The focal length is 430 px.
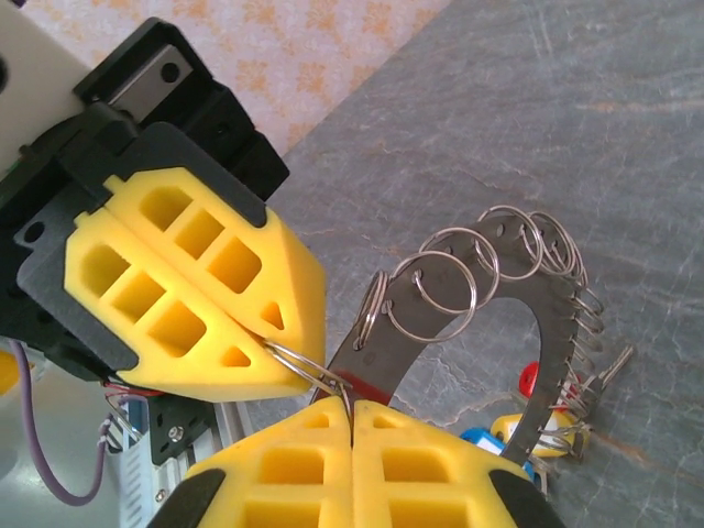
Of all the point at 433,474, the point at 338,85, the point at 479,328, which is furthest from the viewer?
the point at 338,85

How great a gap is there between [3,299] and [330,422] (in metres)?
0.10

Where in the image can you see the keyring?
(590, 311)

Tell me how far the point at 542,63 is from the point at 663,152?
0.18 meters

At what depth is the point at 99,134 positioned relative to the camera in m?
0.11

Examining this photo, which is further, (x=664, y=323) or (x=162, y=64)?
(x=664, y=323)

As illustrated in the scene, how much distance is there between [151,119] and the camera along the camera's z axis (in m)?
0.13

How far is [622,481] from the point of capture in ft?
0.67

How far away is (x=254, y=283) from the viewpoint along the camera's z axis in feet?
0.32

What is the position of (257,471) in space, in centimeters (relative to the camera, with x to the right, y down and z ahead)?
(-1.5, 3.3, 6.6)

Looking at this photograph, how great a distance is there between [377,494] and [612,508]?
202 mm

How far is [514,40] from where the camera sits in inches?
19.17

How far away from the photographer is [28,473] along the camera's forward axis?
47.8 cm

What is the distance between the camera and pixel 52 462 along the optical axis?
1.636 feet

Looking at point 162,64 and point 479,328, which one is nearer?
point 162,64

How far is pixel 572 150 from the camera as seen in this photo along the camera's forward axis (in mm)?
341

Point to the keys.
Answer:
(528,381)

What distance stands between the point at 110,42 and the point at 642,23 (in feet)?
2.00

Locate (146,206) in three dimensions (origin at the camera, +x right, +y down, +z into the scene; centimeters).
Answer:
(-5.1, -1.3, 10.4)
